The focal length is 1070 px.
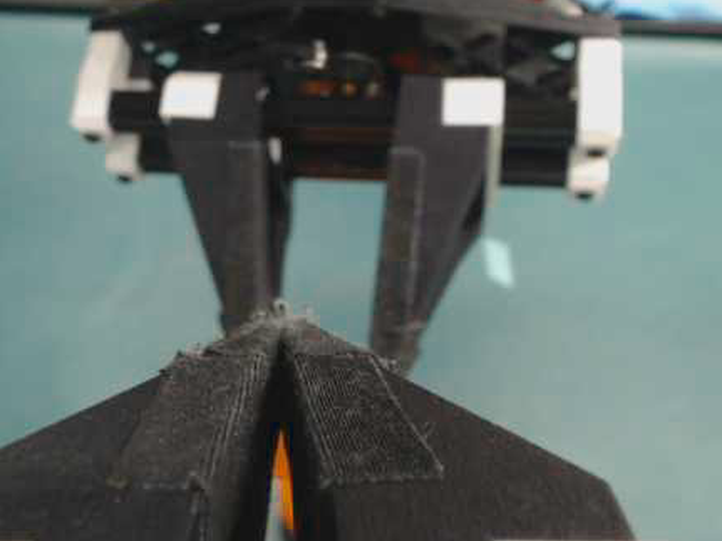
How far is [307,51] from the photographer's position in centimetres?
29.9

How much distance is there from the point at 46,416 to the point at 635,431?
26.1 centimetres

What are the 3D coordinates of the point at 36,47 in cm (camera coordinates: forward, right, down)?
(81.6, -25.1, -17.3)

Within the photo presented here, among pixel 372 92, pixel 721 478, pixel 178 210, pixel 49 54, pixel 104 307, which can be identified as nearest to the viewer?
pixel 372 92

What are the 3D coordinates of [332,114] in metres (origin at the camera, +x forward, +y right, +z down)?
(0.303, -0.008, -0.044)

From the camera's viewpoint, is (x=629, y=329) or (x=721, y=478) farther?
(x=629, y=329)

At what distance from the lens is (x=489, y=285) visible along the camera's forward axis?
0.572 m

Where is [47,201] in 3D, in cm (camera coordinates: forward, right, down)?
(62.2, -18.5, -4.1)

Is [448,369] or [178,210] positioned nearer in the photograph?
[448,369]

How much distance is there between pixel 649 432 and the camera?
47.9 cm

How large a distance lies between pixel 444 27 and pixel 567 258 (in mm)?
328

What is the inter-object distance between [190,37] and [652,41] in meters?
0.652

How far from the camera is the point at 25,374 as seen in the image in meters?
0.486

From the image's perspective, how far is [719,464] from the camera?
1.522 feet

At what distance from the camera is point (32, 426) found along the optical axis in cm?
45.6

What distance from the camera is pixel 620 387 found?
0.505 m

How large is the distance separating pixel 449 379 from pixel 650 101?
36.7 cm

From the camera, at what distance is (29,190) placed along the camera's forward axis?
63.3 cm

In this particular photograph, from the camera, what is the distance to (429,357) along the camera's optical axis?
1.692 feet

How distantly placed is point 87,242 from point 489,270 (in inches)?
8.75

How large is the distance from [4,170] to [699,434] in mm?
430

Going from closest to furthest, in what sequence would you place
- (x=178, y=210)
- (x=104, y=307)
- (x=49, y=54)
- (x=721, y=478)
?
(x=721, y=478), (x=104, y=307), (x=178, y=210), (x=49, y=54)

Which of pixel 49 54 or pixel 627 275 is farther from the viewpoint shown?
pixel 49 54
